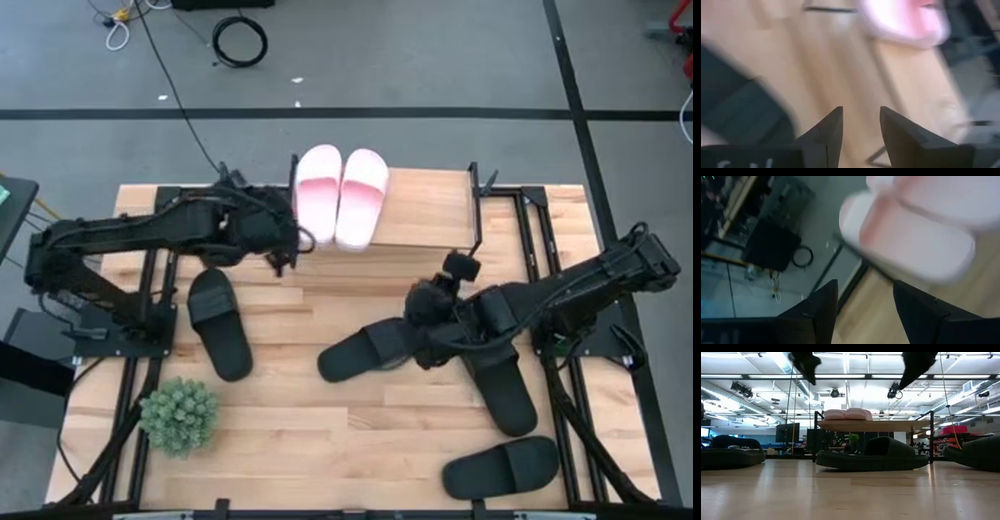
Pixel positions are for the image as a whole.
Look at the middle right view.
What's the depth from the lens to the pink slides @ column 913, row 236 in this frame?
Roughly 21.3 cm from the viewpoint.
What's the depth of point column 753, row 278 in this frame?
Roughly 275.5 cm from the viewpoint.
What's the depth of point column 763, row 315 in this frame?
Roughly 227.0 cm from the viewpoint.
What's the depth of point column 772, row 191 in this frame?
Roughly 227.7 cm from the viewpoint.
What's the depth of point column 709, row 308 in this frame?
Roughly 367.8 cm from the viewpoint.
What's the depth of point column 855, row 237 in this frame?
Roughly 24.0 cm from the viewpoint.
